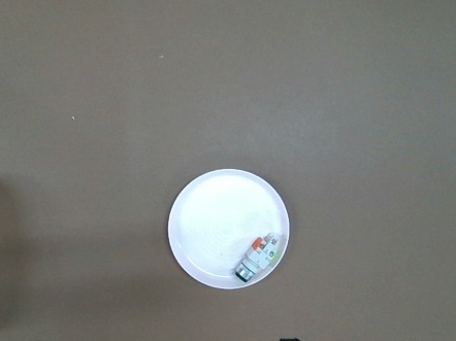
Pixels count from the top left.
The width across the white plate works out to 183 mm.
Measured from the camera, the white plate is 617 mm away.
